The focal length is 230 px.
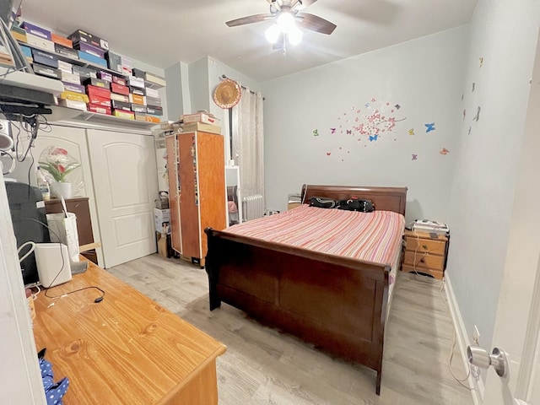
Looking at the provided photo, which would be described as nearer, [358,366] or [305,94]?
[358,366]

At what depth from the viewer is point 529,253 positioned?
0.43 m

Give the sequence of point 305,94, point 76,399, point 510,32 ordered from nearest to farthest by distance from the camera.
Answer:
point 76,399 → point 510,32 → point 305,94

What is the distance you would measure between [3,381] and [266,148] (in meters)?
4.15

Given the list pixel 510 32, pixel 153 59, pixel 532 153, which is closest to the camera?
pixel 532 153

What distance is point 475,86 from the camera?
79.8 inches

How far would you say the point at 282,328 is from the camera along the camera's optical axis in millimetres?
1651

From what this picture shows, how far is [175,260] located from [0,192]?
3.09 meters

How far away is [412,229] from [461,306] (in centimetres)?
117

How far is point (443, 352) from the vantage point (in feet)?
5.16

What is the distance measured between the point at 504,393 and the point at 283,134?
3.88m

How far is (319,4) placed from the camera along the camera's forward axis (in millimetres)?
2193

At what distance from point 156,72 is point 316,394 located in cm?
410

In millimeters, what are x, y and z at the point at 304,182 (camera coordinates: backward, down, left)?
(-3910, -337, -581)

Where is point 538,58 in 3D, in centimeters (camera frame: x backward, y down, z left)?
(-43, -27, -50)

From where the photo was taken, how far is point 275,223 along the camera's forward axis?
2418mm

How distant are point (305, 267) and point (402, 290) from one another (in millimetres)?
1492

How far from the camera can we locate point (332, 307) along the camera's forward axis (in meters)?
1.42

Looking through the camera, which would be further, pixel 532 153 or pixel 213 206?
pixel 213 206

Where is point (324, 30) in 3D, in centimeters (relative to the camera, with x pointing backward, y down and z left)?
(-207, -154, -49)

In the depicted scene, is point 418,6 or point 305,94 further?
point 305,94

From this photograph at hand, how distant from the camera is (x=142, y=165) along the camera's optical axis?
10.3 feet

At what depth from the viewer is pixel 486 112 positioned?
5.38 feet
